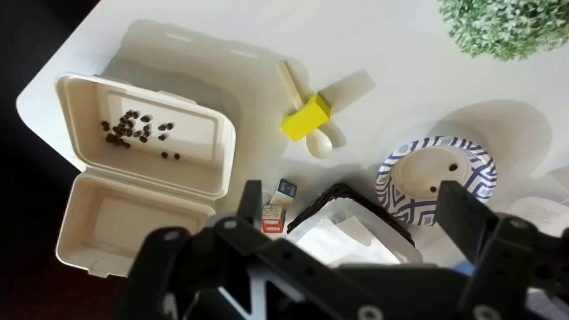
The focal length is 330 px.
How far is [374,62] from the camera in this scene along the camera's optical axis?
0.390m

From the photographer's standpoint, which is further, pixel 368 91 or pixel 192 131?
pixel 192 131

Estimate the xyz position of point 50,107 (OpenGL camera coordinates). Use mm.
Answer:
(-370, 85, -511)

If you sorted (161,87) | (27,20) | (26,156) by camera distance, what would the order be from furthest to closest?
(26,156)
(27,20)
(161,87)

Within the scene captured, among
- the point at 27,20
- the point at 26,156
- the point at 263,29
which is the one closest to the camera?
the point at 263,29

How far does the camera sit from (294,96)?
42.0cm

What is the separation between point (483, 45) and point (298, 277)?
0.360m

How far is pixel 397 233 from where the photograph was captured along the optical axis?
0.457m

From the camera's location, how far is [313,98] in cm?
41.1

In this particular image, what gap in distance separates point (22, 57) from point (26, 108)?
0.354 m

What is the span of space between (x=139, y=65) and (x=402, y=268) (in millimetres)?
448

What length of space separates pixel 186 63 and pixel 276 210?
241 millimetres

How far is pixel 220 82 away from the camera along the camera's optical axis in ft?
1.433

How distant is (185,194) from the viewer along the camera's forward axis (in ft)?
1.646

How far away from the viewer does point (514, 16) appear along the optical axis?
0.309 m

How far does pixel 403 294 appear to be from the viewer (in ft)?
0.280

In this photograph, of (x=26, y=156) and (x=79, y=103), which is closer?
(x=79, y=103)

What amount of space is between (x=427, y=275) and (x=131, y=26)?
447 millimetres

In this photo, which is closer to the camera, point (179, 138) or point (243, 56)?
point (243, 56)

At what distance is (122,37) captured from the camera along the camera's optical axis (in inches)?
16.66

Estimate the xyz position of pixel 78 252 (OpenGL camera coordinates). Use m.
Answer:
(-0.322, -0.141, -0.504)

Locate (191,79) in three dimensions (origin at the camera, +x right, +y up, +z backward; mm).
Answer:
(-129, 110, -440)

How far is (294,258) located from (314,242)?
36.3 centimetres
